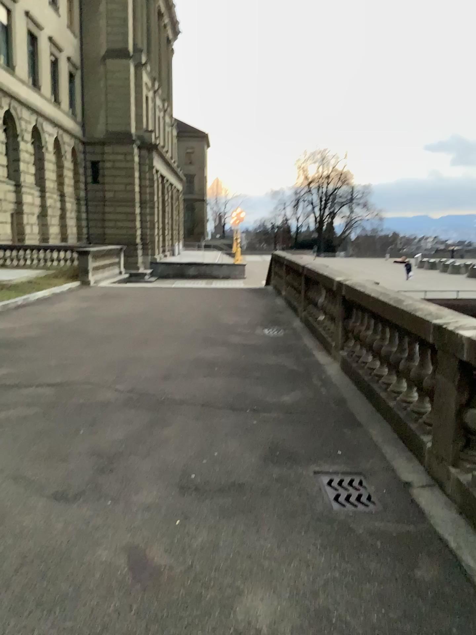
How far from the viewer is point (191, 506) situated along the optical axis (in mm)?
3074

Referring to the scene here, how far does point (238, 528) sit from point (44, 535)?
3.29 ft

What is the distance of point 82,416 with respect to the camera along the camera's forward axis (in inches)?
170

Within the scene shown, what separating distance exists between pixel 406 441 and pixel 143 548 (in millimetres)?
2337

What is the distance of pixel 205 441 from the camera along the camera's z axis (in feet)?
13.1

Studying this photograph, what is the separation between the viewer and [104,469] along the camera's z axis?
3.44 meters

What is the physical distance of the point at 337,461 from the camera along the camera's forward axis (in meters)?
3.81

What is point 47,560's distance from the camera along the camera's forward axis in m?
2.49

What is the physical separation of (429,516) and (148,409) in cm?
242

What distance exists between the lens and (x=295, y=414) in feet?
15.3

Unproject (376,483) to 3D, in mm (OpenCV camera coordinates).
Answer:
(927, 1148, 3500)

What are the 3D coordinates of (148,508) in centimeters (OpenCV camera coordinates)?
(-50, 113, 301)

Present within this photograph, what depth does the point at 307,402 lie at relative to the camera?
196 inches

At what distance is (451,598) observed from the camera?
7.89 feet

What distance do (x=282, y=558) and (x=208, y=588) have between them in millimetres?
439

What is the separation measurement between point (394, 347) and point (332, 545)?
7.26 ft

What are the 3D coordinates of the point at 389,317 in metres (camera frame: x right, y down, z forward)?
(1.34, 0.06, 4.64)
